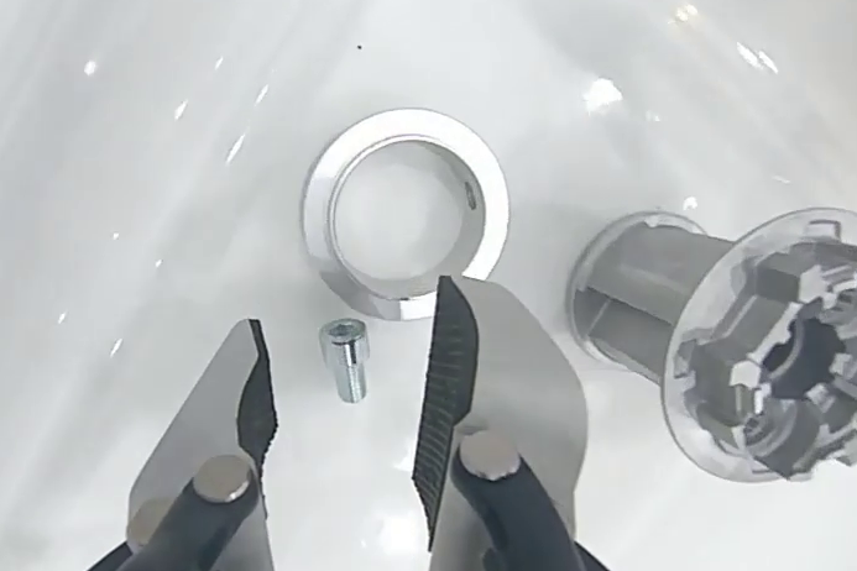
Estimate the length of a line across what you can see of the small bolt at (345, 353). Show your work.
True span ≈ 2.5 cm
Edge pixels: (340, 319), (354, 404)
Span in the image = sqrt((354 - 340)^2 + (404 - 319)^2) = 86 px
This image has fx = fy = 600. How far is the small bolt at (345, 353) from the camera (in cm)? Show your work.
Distance from the camera = focal length * true span / span in the image = 600 * 2.5 / 86 = 17.4 cm
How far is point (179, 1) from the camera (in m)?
0.134
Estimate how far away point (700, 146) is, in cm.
16.5
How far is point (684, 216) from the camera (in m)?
0.170
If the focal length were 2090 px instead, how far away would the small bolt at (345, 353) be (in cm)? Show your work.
Distance from the camera = focal length * true span / span in the image = 2090 * 2.5 / 86 = 60.8 cm
